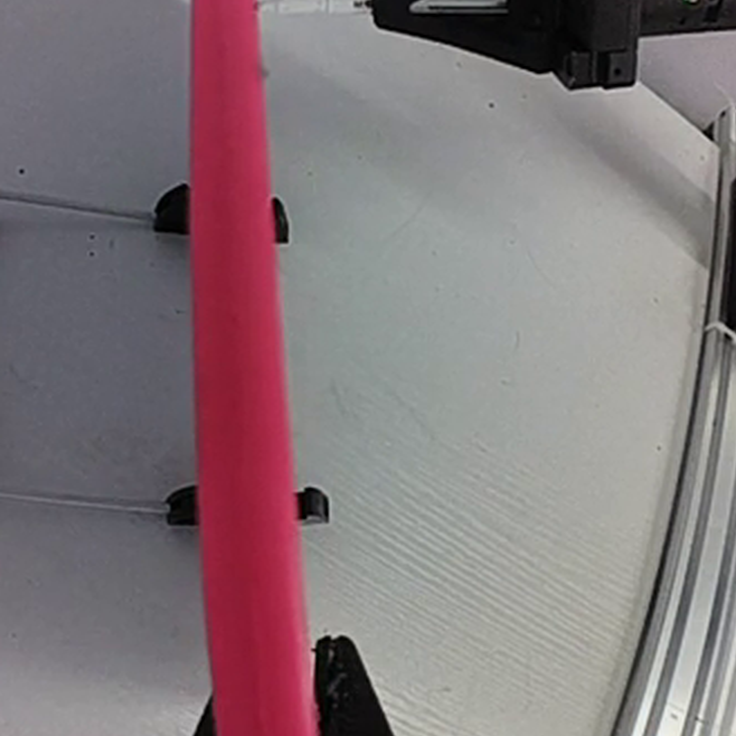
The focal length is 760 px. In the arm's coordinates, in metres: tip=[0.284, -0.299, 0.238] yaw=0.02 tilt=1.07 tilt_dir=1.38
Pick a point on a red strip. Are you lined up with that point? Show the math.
Red strip: pixel (238, 446)
Spot straight below the gripper: (106, 695)
Gap right in the picture: about -0.024 m (measured parallel to the ground, though from here the point appears right of the landing spot)
Gap up in the picture: about 0.010 m
Picture right, in the arm's axes = (cos(yaw), sin(yaw)) = (cos(0.02), sin(0.02)) = (1.000, 0.020)
Picture up, in the arm's axes = (-sin(yaw), cos(yaw)) = (-0.020, 1.000)
Move = gap right * picture right + gap up * picture up = -0.024 * (1.000, 0.020) + 0.010 * (-0.020, 1.000) = (-0.024, 0.010) m
Target = tip + move = (0.284, -0.299) + (-0.024, 0.010) = (0.260, -0.289) m
Length of the move = sqrt((-0.024)^2 + 0.010^2) = 0.026 m
Lined up (within 0.02 m)? 0.026 >= 0.02, so no
